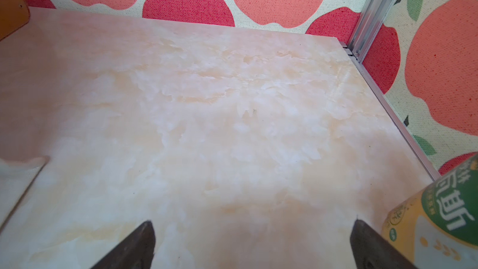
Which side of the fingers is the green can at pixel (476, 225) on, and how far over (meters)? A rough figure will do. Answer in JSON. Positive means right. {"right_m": 0.11}
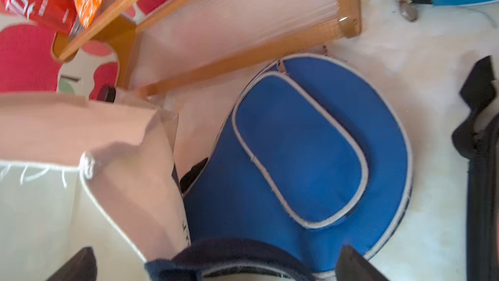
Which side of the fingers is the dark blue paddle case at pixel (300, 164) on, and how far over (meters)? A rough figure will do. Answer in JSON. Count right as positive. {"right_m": 0.08}
